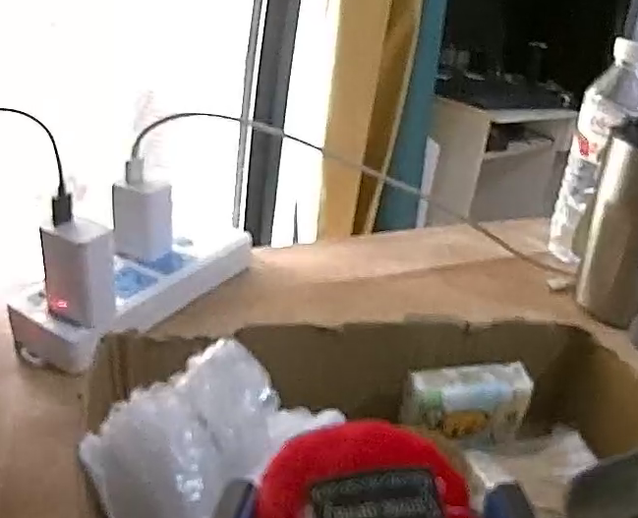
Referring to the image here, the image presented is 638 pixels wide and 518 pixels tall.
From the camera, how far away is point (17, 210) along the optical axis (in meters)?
1.878

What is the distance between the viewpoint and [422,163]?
1287 millimetres

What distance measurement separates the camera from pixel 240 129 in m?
1.391

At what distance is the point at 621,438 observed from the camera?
0.277m

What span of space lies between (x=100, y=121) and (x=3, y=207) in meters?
0.486

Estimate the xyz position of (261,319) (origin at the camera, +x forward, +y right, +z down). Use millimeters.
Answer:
(419, -41, 42)

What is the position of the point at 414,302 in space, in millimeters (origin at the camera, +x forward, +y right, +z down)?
(462, 74, 33)

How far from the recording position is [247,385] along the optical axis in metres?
0.234

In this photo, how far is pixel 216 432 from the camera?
21.9cm

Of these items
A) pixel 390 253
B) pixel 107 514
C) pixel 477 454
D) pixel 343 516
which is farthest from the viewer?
pixel 390 253

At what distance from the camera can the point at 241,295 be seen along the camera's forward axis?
44.7cm

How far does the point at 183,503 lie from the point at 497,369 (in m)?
0.176

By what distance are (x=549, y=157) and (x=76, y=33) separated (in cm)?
141.0

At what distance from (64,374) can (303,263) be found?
22.4cm

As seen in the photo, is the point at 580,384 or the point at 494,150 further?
the point at 494,150

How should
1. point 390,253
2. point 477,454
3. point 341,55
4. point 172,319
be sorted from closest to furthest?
point 477,454 < point 172,319 < point 390,253 < point 341,55

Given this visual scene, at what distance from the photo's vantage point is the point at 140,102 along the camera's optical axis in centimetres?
170.0

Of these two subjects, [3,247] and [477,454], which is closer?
[477,454]

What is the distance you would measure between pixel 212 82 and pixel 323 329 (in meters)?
1.292

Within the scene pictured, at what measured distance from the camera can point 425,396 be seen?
0.279m

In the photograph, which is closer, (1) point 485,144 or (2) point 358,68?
(2) point 358,68

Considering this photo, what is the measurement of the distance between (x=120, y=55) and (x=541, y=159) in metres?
1.227

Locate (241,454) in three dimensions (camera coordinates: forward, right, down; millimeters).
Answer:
(220, -30, 74)
